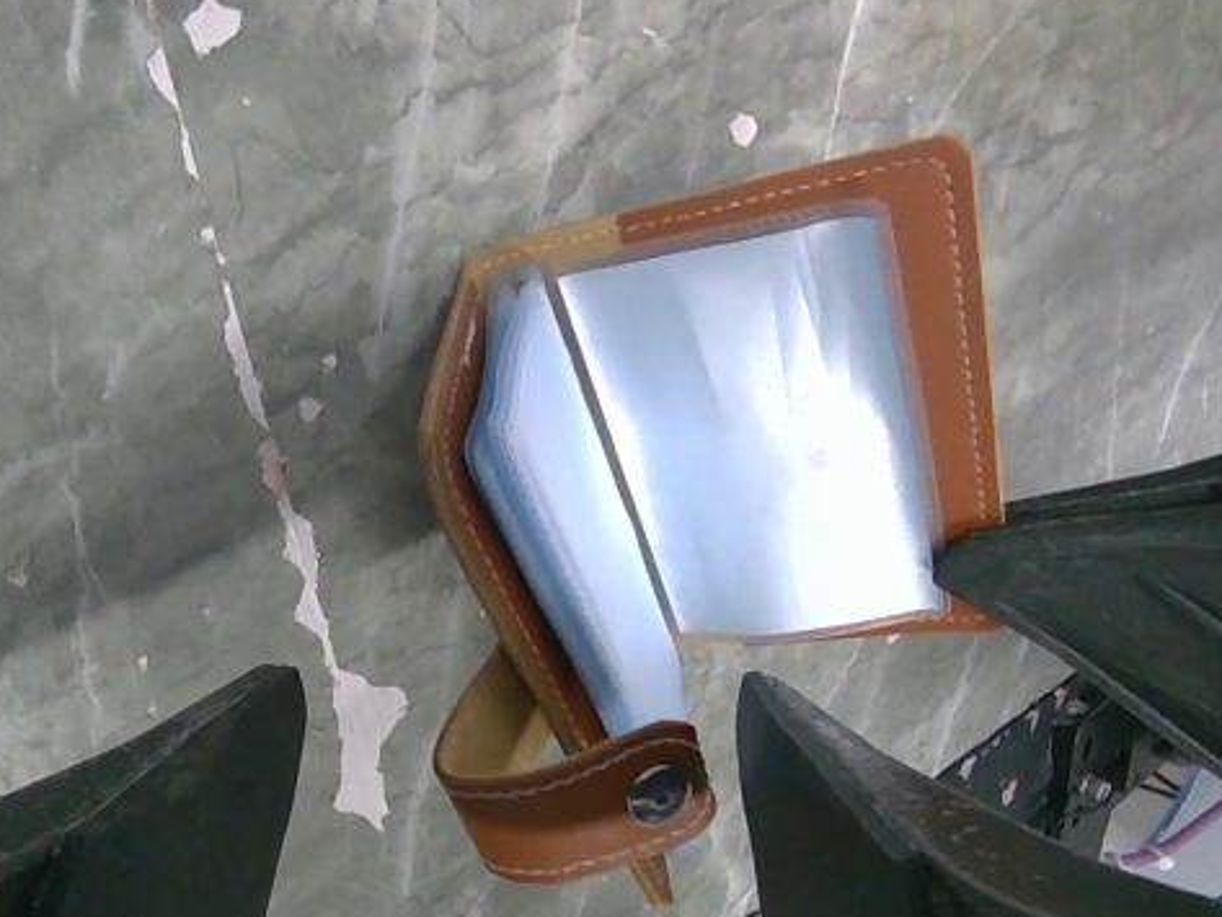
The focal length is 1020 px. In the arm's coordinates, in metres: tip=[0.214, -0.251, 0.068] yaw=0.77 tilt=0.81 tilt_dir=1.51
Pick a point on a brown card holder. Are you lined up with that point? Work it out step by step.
Brown card holder: at (621, 802)
Where the gripper would land if lowered vertically: (375, 578)
Error right in the picture ≈ 0.001 m
Error up in the picture ≈ -0.012 m
Picture right, in the arm's axes = (cos(yaw), sin(yaw)) = (cos(0.77), sin(0.77)) = (0.718, 0.696)
Picture up, in the arm's axes = (-sin(yaw), cos(yaw)) = (-0.696, 0.718)
Move = error right × picture right + error up × picture up = 0.001 × (0.718, 0.696) + (-0.012) × (-0.696, 0.718) = (0.009, -0.008) m
Goal = tip + move = (0.214, -0.251) + (0.009, -0.008) = (0.223, -0.259) m
Length of the move = √(0.009² + (-0.008)²) = 0.012 m
Lined up (within 0.02 m)? 0.012 < 0.02, so yes
